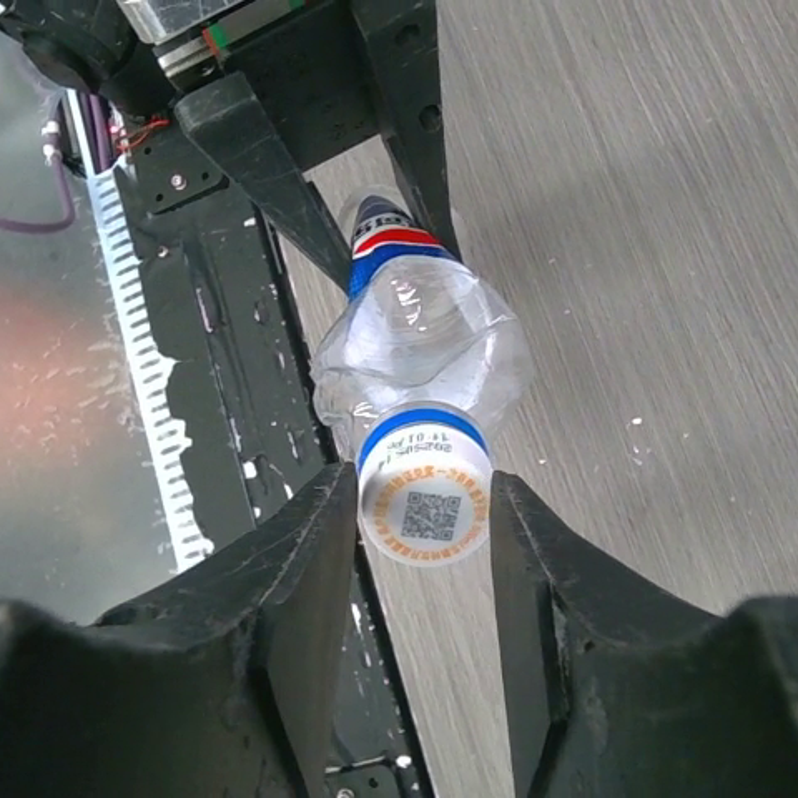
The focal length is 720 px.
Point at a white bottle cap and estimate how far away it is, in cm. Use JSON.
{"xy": [426, 466], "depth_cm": 14.8}
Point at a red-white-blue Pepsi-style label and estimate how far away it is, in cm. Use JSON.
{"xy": [386, 240], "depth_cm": 23.8}
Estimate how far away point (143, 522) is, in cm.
51.5
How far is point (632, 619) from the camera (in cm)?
7.3
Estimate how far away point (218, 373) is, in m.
0.51
